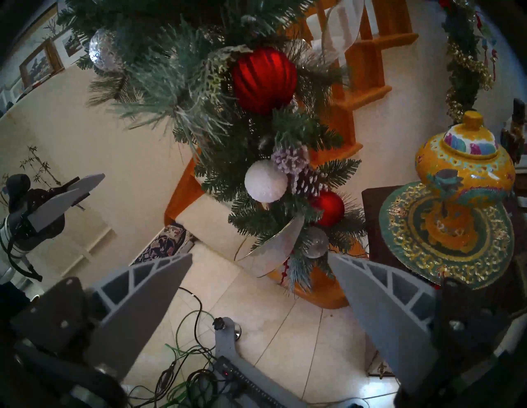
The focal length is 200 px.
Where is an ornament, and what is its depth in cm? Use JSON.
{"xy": [264, 74], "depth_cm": 19.8}
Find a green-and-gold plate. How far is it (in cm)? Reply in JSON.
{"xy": [412, 248], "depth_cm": 30.3}
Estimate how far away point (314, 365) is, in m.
0.739
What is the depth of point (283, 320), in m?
0.933
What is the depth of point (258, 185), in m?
0.298
